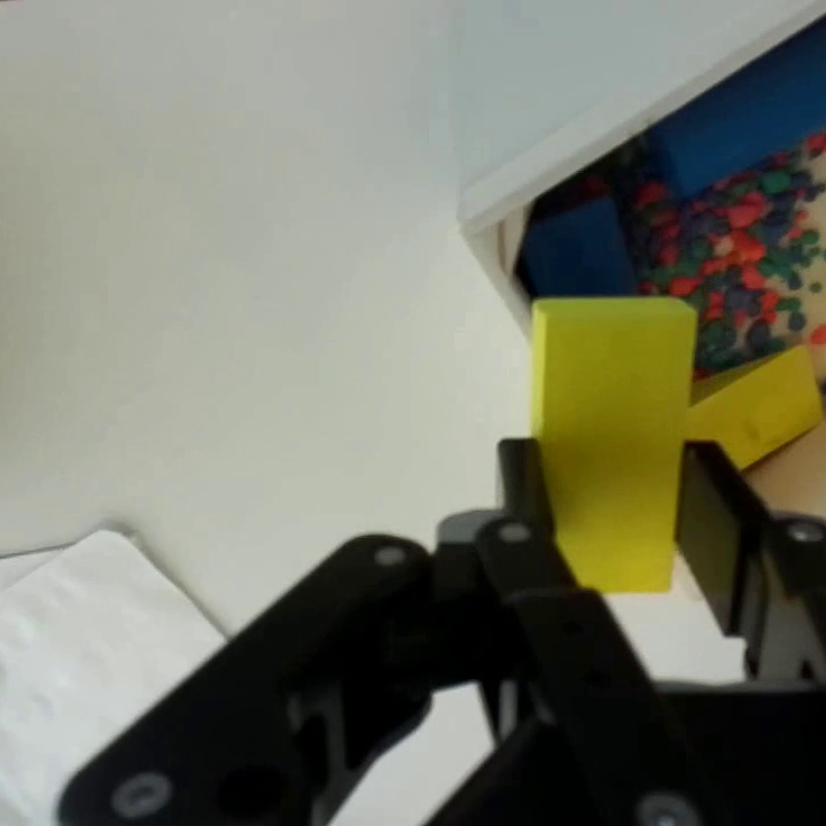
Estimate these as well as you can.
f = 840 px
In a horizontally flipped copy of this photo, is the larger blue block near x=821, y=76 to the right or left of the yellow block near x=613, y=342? left
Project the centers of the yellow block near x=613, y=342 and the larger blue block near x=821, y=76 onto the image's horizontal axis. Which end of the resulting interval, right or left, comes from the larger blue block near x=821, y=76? right
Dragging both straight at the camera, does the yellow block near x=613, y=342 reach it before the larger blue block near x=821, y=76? yes
